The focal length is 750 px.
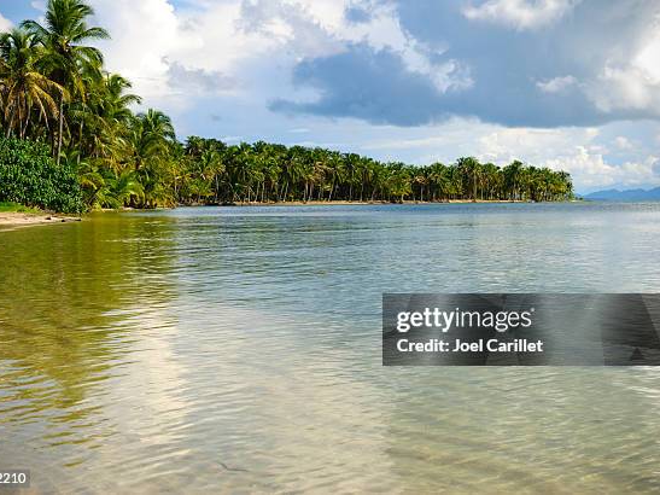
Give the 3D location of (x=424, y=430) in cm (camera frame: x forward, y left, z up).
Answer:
(592, -74, -144)

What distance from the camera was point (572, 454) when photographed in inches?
212

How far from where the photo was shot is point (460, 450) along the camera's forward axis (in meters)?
5.42

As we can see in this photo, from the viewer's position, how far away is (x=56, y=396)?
22.5 feet

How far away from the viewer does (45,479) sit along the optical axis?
15.8ft

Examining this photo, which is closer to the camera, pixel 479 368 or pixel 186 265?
pixel 479 368

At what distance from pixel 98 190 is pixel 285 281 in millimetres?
58576

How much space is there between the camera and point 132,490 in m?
4.65

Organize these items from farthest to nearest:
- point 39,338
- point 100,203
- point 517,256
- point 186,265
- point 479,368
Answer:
point 100,203
point 517,256
point 186,265
point 39,338
point 479,368

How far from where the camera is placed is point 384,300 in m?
14.0

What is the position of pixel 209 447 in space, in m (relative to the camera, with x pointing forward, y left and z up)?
(5.49, 0.88, -1.46)

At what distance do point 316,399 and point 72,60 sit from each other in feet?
177

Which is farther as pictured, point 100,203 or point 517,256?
point 100,203

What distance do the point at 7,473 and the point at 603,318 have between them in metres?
9.29

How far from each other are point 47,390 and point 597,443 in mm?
4897

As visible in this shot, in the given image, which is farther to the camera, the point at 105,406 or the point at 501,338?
the point at 501,338

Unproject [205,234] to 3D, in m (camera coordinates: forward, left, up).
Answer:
(37.27, 6.19, 0.63)

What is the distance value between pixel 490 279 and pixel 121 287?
8.20 meters

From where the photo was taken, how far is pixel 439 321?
11831 millimetres

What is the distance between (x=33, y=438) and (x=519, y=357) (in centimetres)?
539

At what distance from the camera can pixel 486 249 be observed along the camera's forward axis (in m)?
27.8

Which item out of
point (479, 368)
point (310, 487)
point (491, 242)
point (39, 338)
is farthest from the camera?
point (491, 242)

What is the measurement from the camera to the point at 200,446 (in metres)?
5.51
